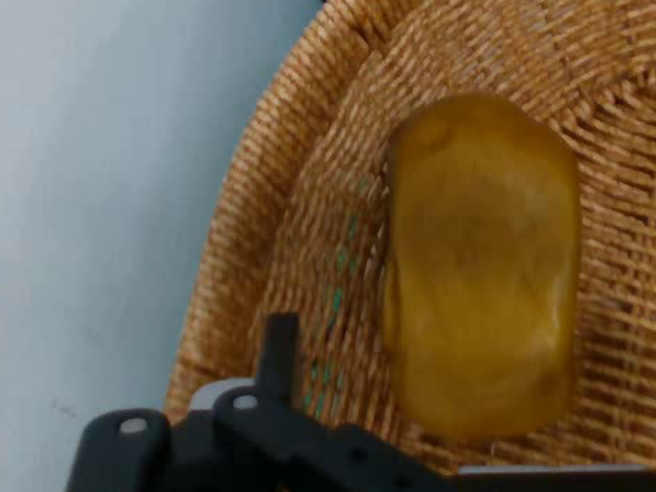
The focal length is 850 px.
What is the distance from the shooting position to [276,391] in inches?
5.60

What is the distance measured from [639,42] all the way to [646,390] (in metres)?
0.104

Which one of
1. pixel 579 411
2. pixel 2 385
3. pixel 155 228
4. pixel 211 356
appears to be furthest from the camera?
pixel 155 228

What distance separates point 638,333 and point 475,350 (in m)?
0.062

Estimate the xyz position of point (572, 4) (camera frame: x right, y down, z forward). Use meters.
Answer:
(0.073, -0.072, 0.253)

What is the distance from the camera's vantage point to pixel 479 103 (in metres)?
0.233

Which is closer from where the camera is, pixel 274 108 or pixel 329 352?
pixel 274 108

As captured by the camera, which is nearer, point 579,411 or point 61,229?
point 579,411

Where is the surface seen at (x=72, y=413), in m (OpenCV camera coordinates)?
(-0.123, 0.081, 0.416)

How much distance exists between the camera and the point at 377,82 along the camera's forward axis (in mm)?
242

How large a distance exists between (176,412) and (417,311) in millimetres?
65

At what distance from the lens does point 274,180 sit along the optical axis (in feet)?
0.744

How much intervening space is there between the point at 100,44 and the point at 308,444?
0.330m

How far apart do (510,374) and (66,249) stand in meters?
0.255

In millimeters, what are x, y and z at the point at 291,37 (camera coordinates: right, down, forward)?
(-23, -133, 540)

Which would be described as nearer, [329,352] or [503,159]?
[503,159]

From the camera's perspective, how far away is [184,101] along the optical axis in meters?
0.461

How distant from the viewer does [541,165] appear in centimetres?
21.7

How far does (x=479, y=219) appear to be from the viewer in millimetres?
216

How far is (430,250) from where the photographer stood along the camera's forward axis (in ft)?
0.715

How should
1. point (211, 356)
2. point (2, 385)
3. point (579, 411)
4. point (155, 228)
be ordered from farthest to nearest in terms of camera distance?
1. point (155, 228)
2. point (2, 385)
3. point (579, 411)
4. point (211, 356)

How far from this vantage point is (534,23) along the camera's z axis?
254mm

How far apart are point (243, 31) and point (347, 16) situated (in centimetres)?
29.0
